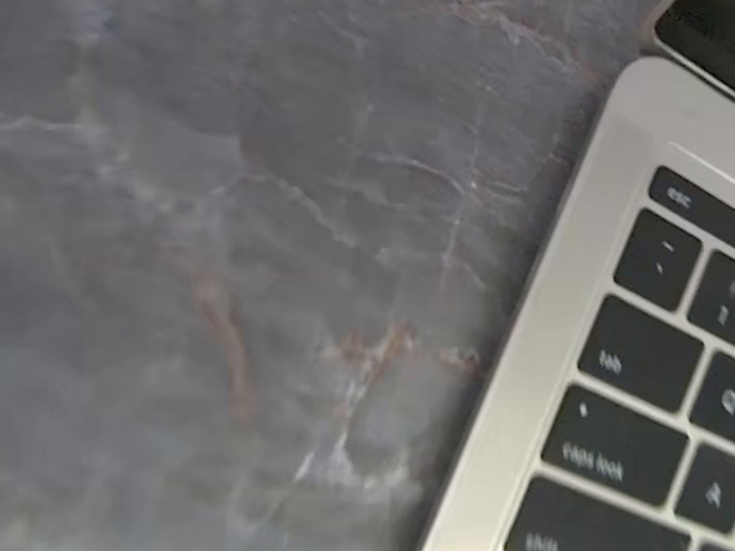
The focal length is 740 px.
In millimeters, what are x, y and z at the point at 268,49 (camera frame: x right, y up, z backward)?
(-16, 39, -149)

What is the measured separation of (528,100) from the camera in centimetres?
15.3

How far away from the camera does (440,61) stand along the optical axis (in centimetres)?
15.1

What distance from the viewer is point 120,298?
0.15m

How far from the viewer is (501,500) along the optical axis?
147 mm

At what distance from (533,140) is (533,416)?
5.3 cm

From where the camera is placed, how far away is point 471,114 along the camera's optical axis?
0.497ft

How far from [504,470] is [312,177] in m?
0.07

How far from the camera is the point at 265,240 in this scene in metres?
0.15

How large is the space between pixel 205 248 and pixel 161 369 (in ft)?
0.07

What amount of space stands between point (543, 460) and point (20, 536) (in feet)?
0.30

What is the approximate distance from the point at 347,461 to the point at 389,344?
0.02 meters

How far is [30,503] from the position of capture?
0.480 feet

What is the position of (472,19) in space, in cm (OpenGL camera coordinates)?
(2.2, 4.8, -15.1)

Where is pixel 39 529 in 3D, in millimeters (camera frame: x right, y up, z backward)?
(-51, -40, -146)

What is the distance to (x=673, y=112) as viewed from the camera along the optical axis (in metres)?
0.15

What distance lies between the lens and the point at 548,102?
15.3cm
